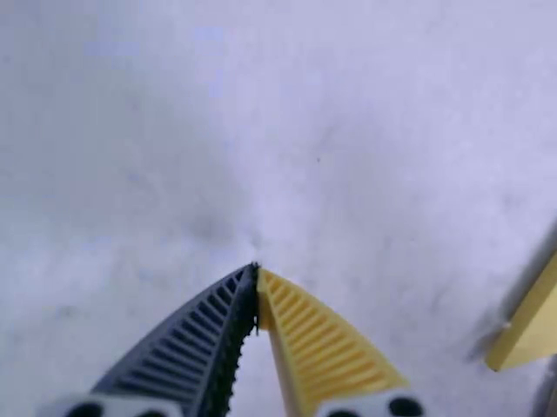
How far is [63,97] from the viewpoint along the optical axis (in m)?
0.13

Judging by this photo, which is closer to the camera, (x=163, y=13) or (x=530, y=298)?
(x=163, y=13)

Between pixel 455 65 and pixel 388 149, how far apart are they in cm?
3.7

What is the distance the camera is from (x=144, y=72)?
128 millimetres

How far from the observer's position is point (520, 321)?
0.15 metres

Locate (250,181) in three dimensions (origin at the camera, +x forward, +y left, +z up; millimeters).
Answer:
(136, 10, 10)

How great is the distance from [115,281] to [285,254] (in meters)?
0.06

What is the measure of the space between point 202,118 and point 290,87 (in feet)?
0.10

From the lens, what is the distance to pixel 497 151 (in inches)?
5.62

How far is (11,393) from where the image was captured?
0.455 feet

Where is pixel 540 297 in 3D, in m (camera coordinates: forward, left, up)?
(0.145, -0.096, -0.032)

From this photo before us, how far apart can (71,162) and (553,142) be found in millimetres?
169

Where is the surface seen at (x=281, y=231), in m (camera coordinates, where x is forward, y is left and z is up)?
(0.139, -0.001, -0.008)

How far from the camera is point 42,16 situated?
123 mm

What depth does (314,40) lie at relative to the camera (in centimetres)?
13.1

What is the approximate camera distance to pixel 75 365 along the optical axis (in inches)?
5.48

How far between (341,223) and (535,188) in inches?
2.91

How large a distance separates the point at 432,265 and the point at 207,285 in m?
0.08

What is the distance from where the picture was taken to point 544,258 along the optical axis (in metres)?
0.15
